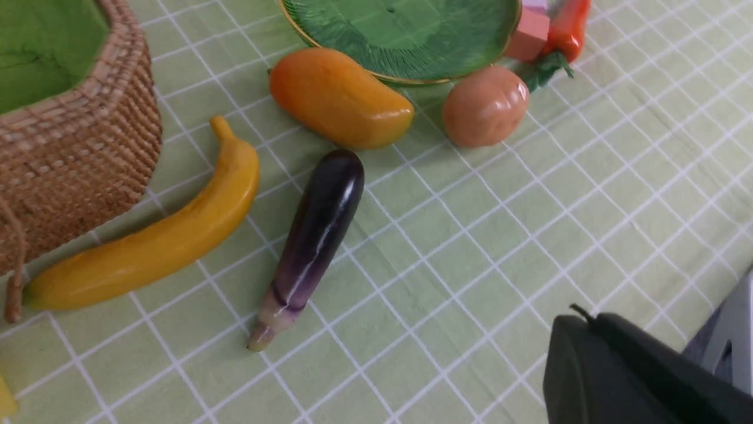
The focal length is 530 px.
Listing them left to right as the camera sees them, which should I name first, the glossy dark purple eggplant or the carrot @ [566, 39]? -> the glossy dark purple eggplant
Sweeping the glossy dark purple eggplant away from the carrot means moving it which way in the image, right or left? -> left
